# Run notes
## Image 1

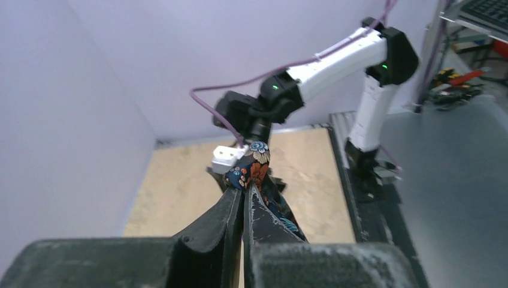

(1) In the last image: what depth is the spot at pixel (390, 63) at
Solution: 484 mm
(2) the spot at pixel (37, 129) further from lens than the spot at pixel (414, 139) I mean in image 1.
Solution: No
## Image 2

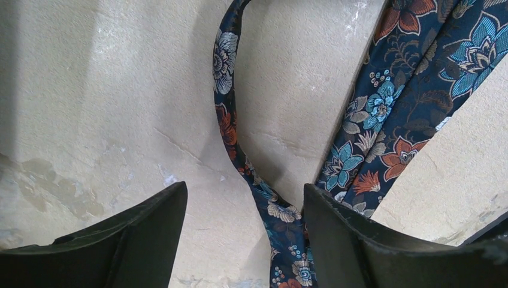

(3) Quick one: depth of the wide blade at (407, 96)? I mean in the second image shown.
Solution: 143 mm
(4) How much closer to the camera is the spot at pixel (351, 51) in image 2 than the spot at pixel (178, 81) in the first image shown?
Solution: 778 mm
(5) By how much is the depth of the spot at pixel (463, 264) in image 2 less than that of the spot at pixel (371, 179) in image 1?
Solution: 722 mm
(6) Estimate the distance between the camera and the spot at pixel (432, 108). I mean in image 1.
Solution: 940 mm
